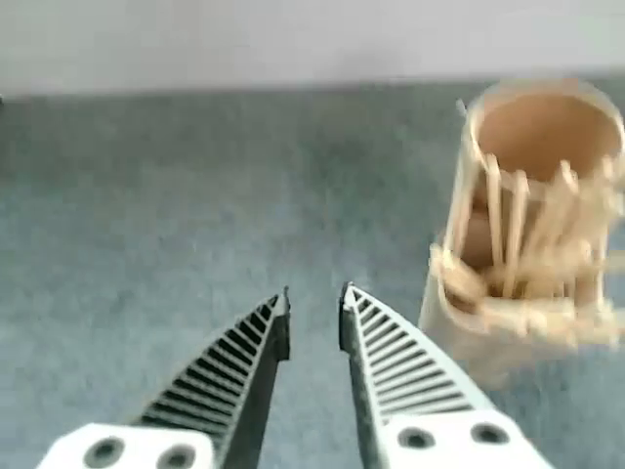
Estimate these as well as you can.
Input: Where along the depth axis is the surface at (256, 122), counting from the camera in cm? Use a full sentence.
Output: The distance between the lens and the surface at (256, 122) is 51.1 centimeters.
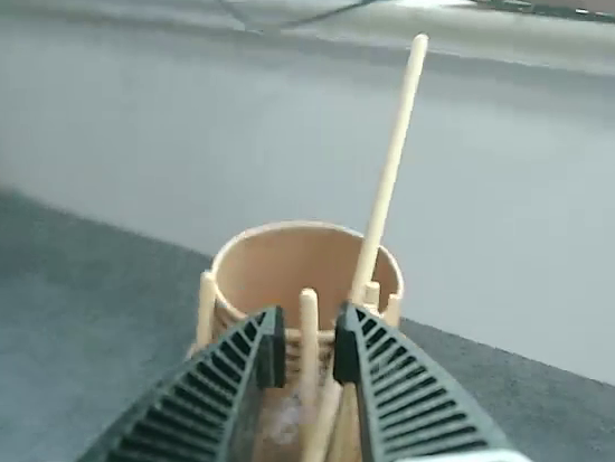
Input: Where along the depth axis is the surface at (41, 433), counting from the camera in cm? Use a full sentence.
Output: The distance between the lens and the surface at (41, 433) is 33.4 centimeters.
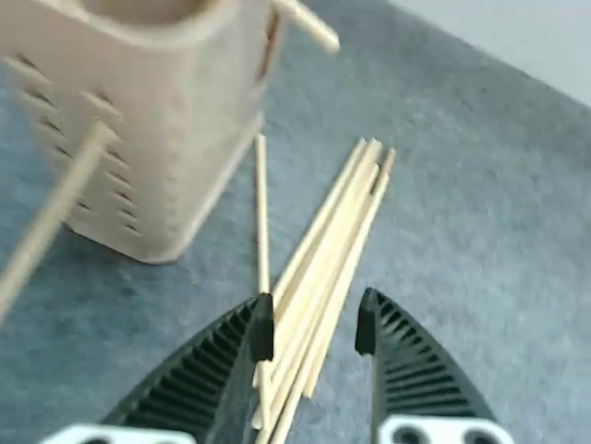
Input: Where along the depth axis is the basket at (139, 139), counting from the camera in cm? Use a full sentence.
Output: The distance between the lens and the basket at (139, 139) is 14.6 centimeters.
